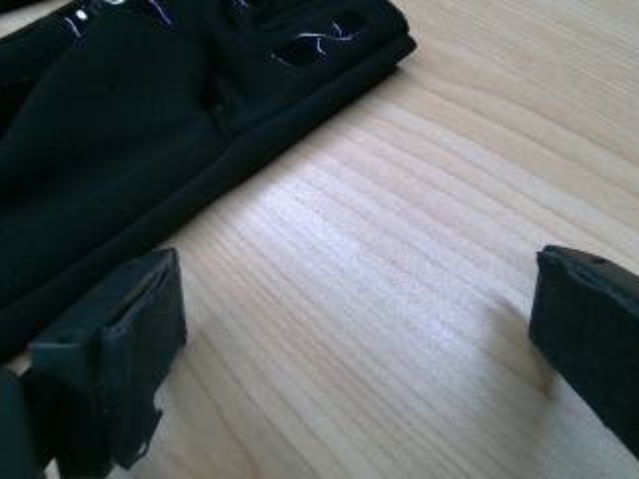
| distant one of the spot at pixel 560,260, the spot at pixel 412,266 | The spot at pixel 412,266 |
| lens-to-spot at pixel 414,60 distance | 0.15 m |
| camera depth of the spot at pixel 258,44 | 0.13 m |
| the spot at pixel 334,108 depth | 0.13 m |
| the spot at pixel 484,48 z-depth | 0.15 m |
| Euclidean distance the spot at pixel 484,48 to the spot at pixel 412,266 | 0.09 m |
